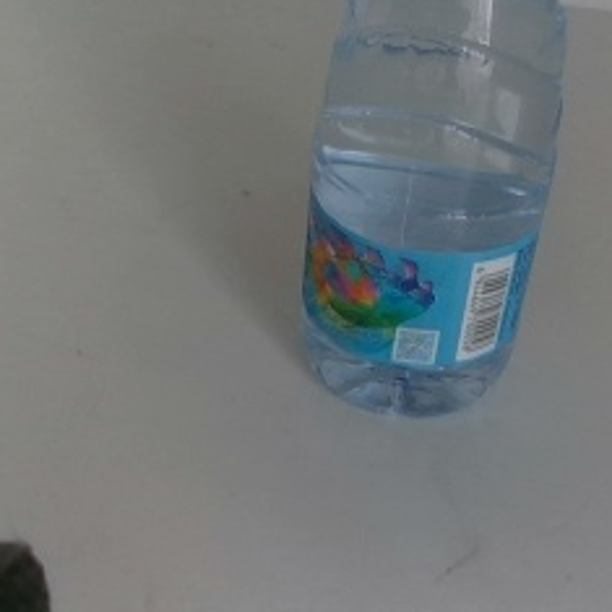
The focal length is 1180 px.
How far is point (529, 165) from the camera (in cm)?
30.2
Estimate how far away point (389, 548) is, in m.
0.303
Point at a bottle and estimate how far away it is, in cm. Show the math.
Location: (444, 82)
Opposite edges: (324, 108), (554, 136)
Apparent size = √((554 - 324)² + (136 - 108)²) = 232 px
Actual size ≈ 6.0 cm
Depth = focal length × actual size / apparent size = 1180 × 6.0 / 232 = 30.5 cm
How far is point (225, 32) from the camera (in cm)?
54.5
